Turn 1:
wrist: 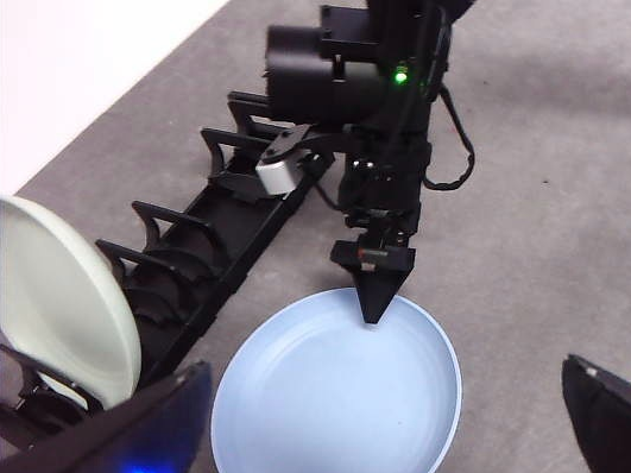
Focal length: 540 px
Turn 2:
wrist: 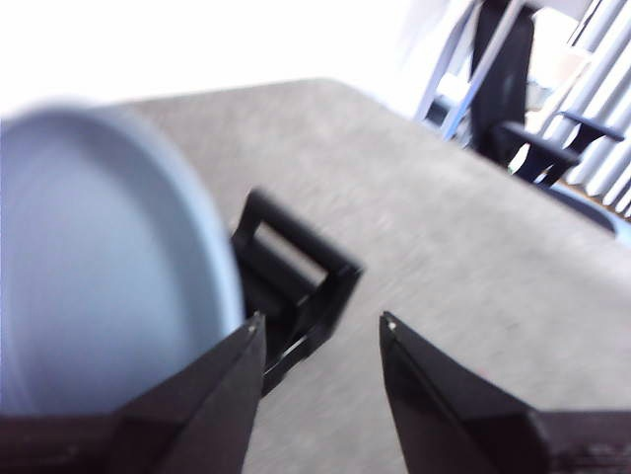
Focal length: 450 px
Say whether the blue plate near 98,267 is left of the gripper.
Yes.
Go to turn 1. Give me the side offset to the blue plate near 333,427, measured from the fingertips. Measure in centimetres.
4.4 cm left.
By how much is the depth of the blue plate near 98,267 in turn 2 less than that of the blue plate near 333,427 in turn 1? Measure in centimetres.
21.0 cm.
